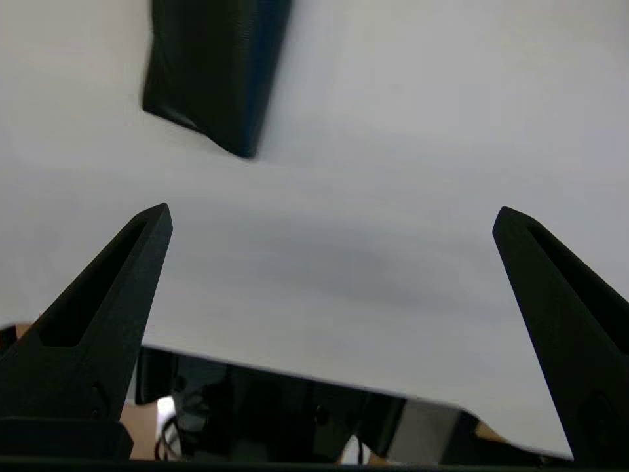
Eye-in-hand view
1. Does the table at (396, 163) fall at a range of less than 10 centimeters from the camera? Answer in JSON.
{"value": false}
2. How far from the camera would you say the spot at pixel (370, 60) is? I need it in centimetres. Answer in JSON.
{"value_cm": 27.2}
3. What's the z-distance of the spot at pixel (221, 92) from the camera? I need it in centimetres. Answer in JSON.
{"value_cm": 24.1}
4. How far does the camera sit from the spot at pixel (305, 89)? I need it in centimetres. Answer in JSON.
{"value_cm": 27.6}
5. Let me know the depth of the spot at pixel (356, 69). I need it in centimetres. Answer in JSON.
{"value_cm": 27.4}
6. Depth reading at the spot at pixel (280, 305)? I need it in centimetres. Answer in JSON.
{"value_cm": 31.6}
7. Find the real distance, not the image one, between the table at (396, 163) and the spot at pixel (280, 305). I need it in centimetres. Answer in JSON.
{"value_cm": 13.2}
